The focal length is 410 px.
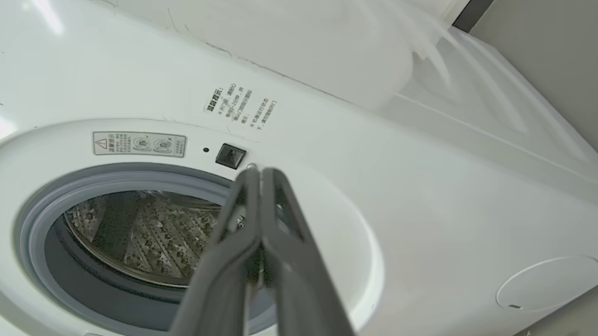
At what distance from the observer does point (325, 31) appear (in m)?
0.411

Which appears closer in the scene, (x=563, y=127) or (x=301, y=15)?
(x=301, y=15)

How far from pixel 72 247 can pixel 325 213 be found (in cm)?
35.5

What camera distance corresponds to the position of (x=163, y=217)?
2.391 ft

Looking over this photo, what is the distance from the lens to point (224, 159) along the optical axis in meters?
0.360

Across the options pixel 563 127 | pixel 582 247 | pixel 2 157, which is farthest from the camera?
pixel 563 127

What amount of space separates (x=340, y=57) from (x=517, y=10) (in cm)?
60.4

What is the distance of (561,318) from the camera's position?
21.72 inches

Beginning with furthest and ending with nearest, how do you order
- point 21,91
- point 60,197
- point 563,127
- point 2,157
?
point 563,127, point 60,197, point 2,157, point 21,91

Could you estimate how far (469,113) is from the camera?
43.0 cm

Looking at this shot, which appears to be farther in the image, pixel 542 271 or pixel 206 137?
pixel 542 271

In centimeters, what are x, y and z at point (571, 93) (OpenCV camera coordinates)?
(40.5, -11.3, 64.6)

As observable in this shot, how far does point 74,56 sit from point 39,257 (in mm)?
290

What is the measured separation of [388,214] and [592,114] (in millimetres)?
409

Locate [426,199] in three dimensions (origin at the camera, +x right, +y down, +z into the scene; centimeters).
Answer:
(11.2, 2.7, 38.0)

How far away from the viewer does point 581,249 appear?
45.0cm

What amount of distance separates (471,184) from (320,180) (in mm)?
132

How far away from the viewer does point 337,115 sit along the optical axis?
0.314 meters

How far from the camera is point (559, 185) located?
1.312 feet

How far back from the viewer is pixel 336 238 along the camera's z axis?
44.4 centimetres

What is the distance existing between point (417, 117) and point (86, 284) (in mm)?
472

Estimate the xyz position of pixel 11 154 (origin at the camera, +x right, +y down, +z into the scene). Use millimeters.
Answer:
(-257, -12, 338)

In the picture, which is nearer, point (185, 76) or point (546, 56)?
point (185, 76)
